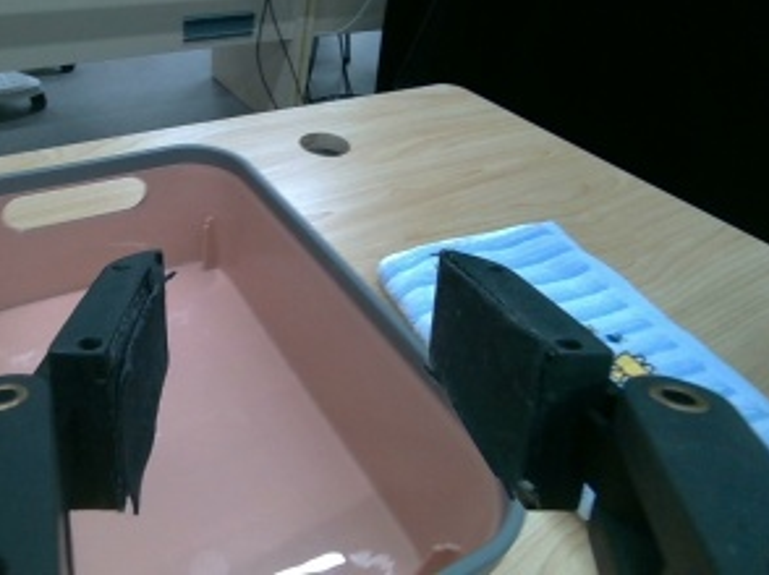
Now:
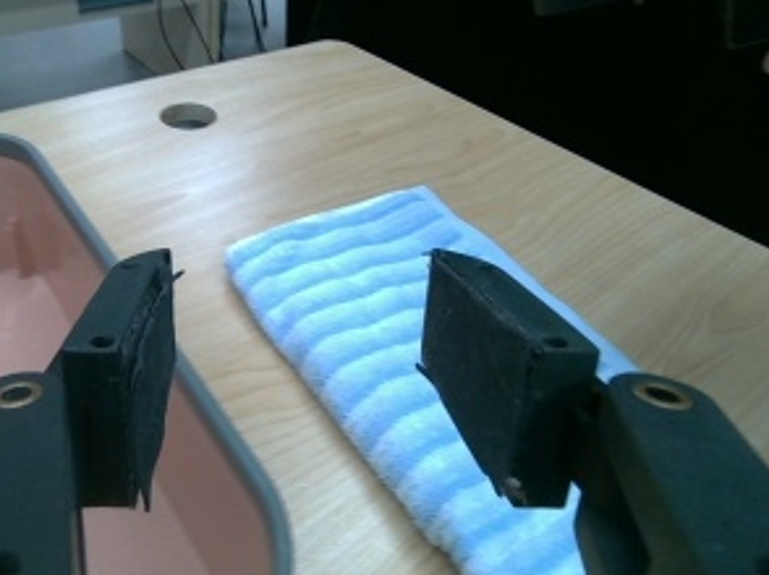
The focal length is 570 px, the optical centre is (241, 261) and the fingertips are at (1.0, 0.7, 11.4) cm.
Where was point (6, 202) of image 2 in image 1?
[208, 204]
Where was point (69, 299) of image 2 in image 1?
[251, 291]
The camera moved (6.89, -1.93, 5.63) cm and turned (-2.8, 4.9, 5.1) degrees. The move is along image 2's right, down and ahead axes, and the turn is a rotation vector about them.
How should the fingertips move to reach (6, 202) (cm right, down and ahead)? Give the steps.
Same point in image 1: (208, 204)
Lens distortion: small
Without the rotation = (208, 204) rotated by (2.8, -4.9, -5.1) degrees = (152, 180)
Parallax in x = 152 - 6 = 146 px
Pixels from centre = 152 - 241 = -89 px
Depth = (focal length * move right - pixels from centre * move ahead) / parallax = (570 * 6.89 - (-89) * 5.63) / 146 = (3927.3 - (-501.07)) / 146 = 4428.37 / 146 = 30.3 cm
Right of the camera = (x - centre x) * depth / focal length = (6 - 241) * 30.3 / 570 = -12.5 cm
Down from the camera = (y - centre y) * depth / focal length = (202 - 261) * 30.3 / 570 = -3.1 cm
Offset = (right, down, depth) - fingertips = (-12.5, -3.1, 30.3) - (1.0, 0.7, 11.4) = (-13.5, -3.8, 18.9) cm
Would the fingertips close on that exact spot? no
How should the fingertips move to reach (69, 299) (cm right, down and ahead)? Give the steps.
Same point in image 1: (251, 291)
Lens distortion: small
Without the rotation = (251, 291) rotated by (2.8, -4.9, -5.1) degrees = (204, 264)
Parallax in x = 204 - 69 = 135 px
Pixels from centre = 204 - 241 = -37 px
Depth = (focal length * move right - pixels from centre * move ahead) / parallax = (570 * 6.89 - (-37) * 5.63) / 135 = (3927.3 - (-208.31)) / 135 = 4135.61 / 135 = 30.6 cm
Right of the camera = (x - centre x) * depth / focal length = (69 - 241) * 30.6 / 570 = -9.2 cm
Down from the camera = (y - centre y) * depth / focal length = (299 - 261) * 30.6 / 570 = 2.0 cm
Offset = (right, down, depth) - fingertips = (-9.2, 2.0, 30.6) - (1.0, 0.7, 11.4) = (-10.2, 1.3, 19.2) cm
Would the fingertips close on that exact spot? no
